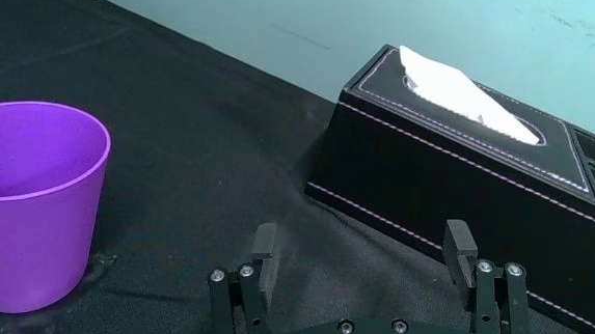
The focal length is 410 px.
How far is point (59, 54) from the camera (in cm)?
36.8
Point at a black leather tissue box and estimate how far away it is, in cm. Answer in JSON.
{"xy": [568, 206], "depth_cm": 24.6}
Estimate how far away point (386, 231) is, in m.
0.300
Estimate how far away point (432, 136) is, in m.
0.260
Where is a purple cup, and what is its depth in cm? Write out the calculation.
Location: (54, 145)
Edges: (55, 104), (55, 301)
Apparent span = 301 - 104 = 197 px
Actual span ≈ 9.3 cm
Depth = focal length × actual span / apparent span = 410 × 9.3 / 197 = 19.4 cm
